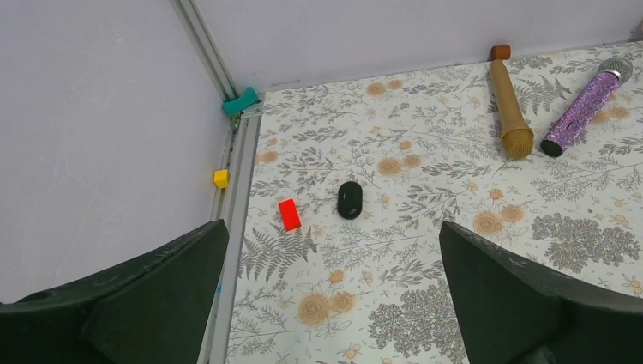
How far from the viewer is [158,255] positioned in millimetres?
104

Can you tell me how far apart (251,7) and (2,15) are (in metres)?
0.401

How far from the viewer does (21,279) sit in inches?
13.10

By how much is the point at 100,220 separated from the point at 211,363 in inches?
9.28

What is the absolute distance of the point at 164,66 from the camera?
0.593m

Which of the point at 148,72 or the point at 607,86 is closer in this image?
the point at 148,72

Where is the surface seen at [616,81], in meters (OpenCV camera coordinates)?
(0.492, -0.167, 0.590)

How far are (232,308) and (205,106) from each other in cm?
39.4

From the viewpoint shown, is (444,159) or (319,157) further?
(319,157)

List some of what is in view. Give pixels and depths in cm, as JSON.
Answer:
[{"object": "shut black charging case", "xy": [349, 198], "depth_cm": 58.0}]

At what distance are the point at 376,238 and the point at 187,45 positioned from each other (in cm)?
48.0

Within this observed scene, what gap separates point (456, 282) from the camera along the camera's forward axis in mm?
124

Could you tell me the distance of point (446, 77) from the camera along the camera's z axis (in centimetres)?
72.7

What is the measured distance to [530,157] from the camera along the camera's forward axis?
1.902ft

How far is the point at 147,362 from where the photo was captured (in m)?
0.090

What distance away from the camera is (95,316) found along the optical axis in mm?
71

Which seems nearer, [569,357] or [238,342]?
[569,357]

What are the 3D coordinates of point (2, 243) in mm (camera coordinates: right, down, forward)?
(-270, 52, 320)
